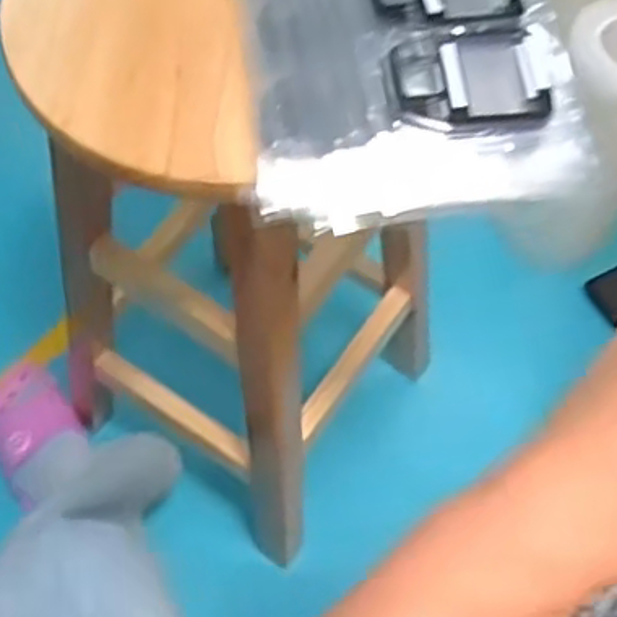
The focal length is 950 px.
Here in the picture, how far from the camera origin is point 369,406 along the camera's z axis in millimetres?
1076

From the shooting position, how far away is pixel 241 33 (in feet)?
1.813

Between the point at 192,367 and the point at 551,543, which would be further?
the point at 192,367

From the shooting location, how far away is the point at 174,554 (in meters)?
1.020

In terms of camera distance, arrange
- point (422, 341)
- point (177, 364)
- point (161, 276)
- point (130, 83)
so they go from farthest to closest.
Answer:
point (422, 341)
point (177, 364)
point (161, 276)
point (130, 83)

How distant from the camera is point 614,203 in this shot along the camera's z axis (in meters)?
1.151

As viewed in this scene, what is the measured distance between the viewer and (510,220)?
113.5 cm

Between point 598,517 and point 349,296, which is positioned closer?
point 598,517

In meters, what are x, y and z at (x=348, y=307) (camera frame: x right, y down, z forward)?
(0.046, -0.001, 1.097)

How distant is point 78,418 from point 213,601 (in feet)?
0.814

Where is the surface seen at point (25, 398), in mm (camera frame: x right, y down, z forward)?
(-308, 98, 1029)

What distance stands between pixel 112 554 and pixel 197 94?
0.269m

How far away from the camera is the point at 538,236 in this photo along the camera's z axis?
1.147 m

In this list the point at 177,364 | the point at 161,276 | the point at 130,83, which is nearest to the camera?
the point at 130,83

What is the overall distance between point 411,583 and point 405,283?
67.5 centimetres

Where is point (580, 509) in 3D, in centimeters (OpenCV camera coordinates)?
(7.3, 5.4, 26.1)

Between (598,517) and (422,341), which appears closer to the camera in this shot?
(598,517)

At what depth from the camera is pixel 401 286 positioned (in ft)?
3.050

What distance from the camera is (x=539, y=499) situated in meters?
0.265

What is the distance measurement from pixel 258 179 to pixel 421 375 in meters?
0.646

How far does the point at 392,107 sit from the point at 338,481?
676 mm

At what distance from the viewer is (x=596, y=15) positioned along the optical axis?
94.2 cm

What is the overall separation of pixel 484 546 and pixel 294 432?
542 millimetres
